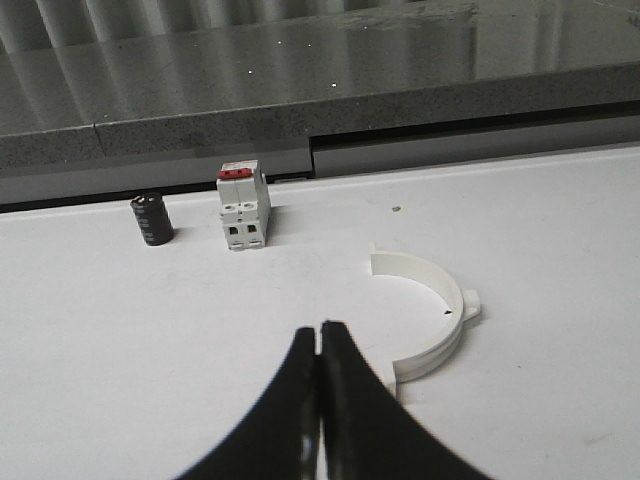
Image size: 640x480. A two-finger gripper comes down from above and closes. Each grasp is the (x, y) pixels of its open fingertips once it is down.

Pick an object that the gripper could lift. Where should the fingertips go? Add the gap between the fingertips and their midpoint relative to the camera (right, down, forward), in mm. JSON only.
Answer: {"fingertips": [[433, 306], [490, 302]], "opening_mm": 41, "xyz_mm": [107, 56, 363]}

